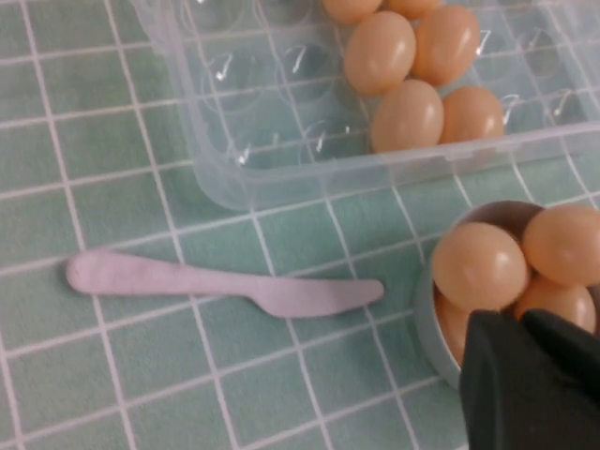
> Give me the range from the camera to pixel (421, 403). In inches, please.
Around 12.1 in
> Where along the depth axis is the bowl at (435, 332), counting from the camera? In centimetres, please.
Around 29.1 cm
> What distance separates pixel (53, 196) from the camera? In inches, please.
Around 11.8 in
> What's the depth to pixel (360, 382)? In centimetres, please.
Around 30.3 cm
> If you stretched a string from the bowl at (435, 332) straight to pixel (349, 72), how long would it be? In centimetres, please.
Around 17.0 cm
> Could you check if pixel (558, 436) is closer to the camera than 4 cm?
No
